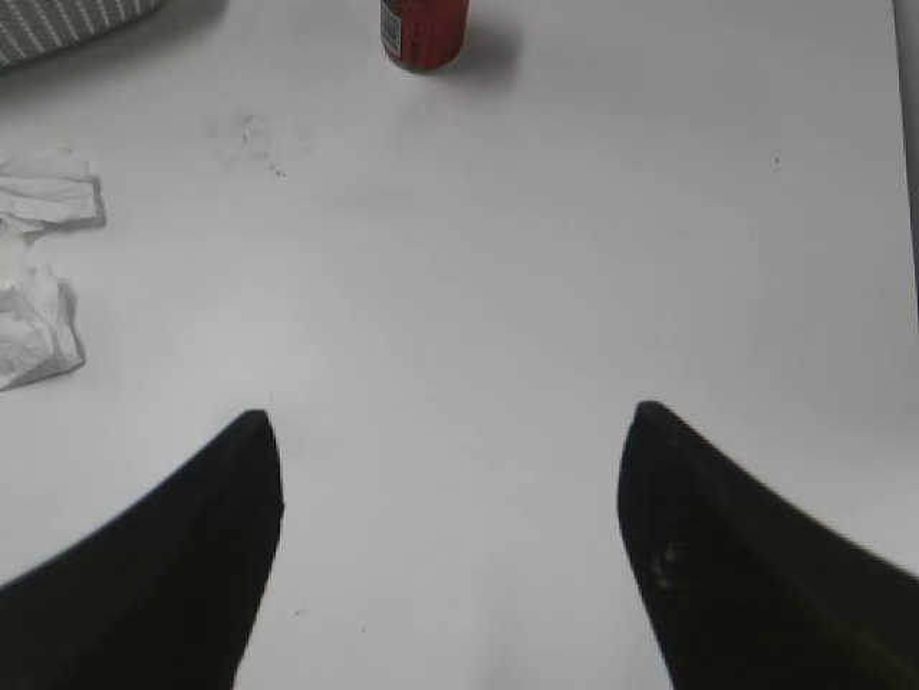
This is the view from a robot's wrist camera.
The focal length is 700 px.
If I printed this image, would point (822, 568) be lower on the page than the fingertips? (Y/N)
Y
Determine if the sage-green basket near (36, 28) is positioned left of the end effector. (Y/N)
Y
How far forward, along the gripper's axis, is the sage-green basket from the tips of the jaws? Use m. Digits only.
0.35
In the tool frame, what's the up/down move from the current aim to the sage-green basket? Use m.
up: 0.06
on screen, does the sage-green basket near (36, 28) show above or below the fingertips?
above
